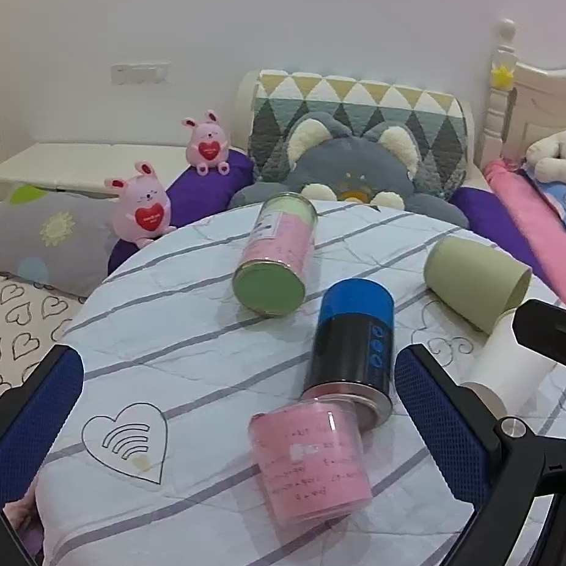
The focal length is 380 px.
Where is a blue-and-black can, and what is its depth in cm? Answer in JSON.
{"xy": [355, 340], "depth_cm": 24.3}
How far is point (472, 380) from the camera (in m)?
0.219
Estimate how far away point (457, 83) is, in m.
1.024
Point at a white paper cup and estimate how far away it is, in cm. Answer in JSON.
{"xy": [510, 368], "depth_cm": 21.1}
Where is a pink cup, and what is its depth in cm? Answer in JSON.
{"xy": [308, 466], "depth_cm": 17.3}
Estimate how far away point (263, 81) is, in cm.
112.2
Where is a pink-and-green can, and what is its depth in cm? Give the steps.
Pixel: (279, 253)
Edge pixels: (247, 242), (306, 265)
Span in the image = sqrt((306 - 247)^2 + (265 - 242)^2) = 63 px
Physical span: about 5.9 cm
Distance = focal length * physical span / span in the image = 380 * 5.9 / 63 = 35.6 cm
